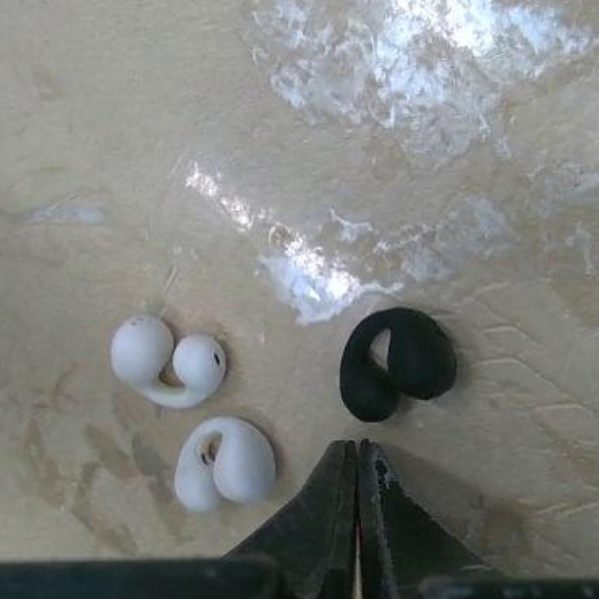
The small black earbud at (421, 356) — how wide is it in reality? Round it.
The real-world width of the small black earbud at (421, 356) is close to 3 cm.
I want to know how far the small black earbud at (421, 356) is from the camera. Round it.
Relative to the camera, the small black earbud at (421, 356) sits at a depth of 13 cm.
